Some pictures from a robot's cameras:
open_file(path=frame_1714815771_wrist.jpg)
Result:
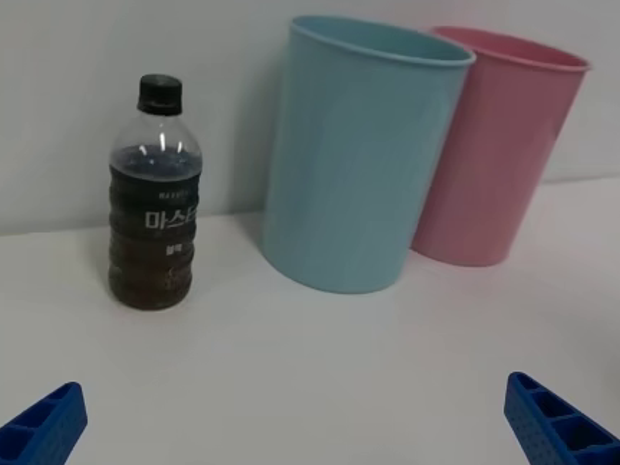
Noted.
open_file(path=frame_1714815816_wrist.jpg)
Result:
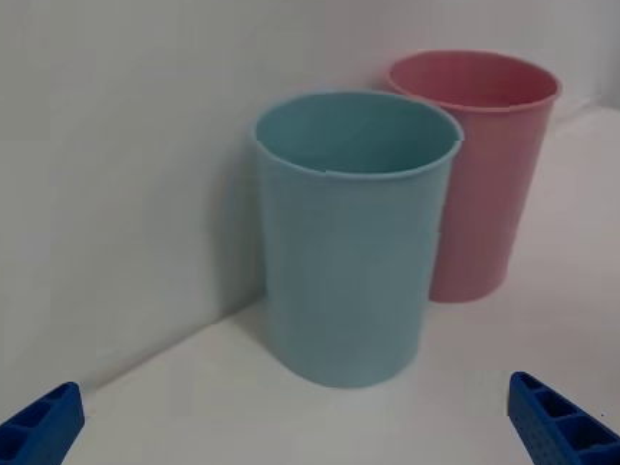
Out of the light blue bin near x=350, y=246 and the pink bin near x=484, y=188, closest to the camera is the light blue bin.
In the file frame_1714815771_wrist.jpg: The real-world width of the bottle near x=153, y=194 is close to 6.5 centimetres.
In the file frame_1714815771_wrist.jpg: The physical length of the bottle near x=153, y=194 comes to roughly 18.6 centimetres.
